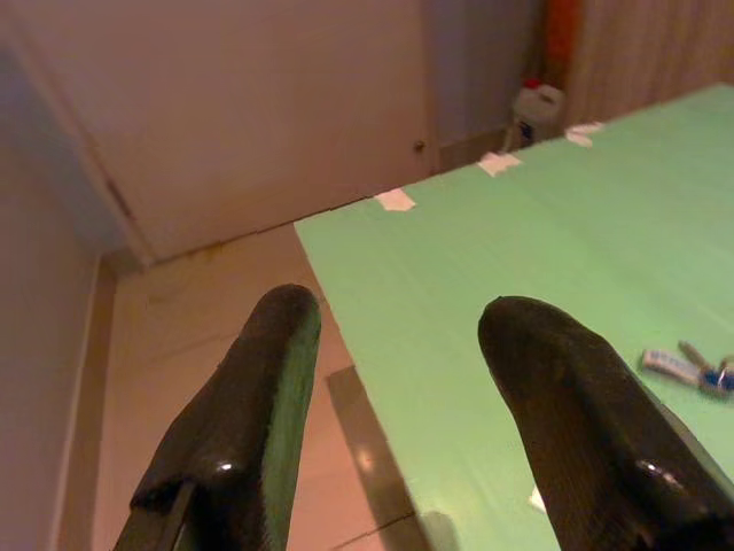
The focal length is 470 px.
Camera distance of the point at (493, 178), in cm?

53.4 cm.

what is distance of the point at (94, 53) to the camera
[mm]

902 mm.

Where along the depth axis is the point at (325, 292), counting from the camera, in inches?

16.9 in.

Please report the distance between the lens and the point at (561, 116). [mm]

1097 mm.

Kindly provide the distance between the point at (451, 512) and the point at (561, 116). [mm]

1057 mm.

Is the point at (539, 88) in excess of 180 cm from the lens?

No.

